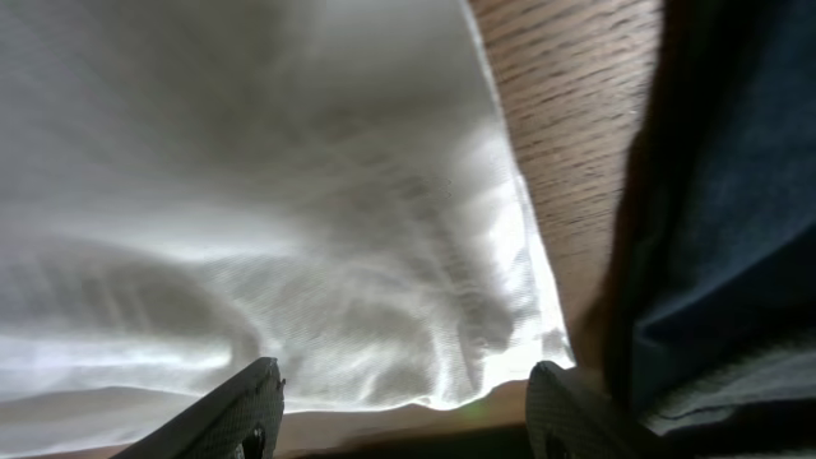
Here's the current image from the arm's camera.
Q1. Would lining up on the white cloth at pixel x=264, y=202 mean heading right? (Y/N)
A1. N

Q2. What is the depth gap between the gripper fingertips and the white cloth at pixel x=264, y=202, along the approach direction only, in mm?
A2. The white cloth at pixel x=264, y=202 is 8 mm ahead.

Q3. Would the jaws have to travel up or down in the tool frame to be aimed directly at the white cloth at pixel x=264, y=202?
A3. It's up in the gripper's frame.

